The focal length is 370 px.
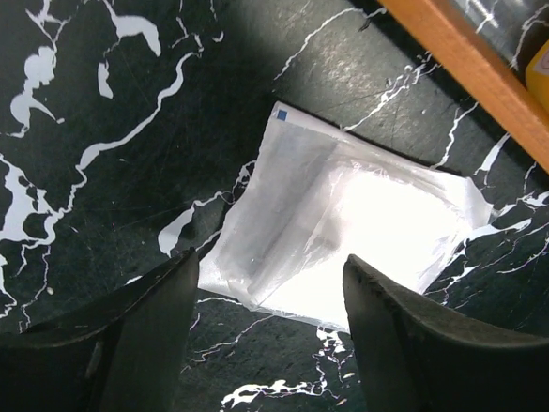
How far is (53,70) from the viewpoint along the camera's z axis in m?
0.120

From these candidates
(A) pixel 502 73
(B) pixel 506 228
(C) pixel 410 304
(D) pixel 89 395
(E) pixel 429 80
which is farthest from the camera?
(B) pixel 506 228

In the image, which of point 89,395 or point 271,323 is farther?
point 271,323

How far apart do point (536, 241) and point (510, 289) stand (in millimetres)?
33

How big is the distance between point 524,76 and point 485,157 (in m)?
0.033

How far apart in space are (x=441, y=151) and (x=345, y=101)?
4.8cm

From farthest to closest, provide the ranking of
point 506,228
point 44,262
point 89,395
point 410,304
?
1. point 506,228
2. point 44,262
3. point 410,304
4. point 89,395

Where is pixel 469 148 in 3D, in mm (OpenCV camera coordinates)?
(81, -24, 153)

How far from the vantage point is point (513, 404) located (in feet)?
0.157

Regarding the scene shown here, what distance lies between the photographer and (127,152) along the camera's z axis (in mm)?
137

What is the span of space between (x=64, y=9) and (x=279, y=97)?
72mm

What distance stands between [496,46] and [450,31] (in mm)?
46

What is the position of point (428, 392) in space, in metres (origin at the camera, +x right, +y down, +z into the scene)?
(0.028, 0.034, 0.066)

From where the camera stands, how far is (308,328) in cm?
19.7

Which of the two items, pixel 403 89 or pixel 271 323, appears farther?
pixel 271 323

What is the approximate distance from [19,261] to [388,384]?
6.05 inches

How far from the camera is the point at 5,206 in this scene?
0.465 feet

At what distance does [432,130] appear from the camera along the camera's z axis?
0.147m

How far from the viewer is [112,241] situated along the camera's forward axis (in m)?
0.155

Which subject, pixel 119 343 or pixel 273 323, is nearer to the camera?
pixel 119 343

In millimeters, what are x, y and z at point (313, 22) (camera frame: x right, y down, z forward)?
(13, -60, 122)

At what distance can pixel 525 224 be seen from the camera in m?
0.178

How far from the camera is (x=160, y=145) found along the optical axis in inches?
5.38
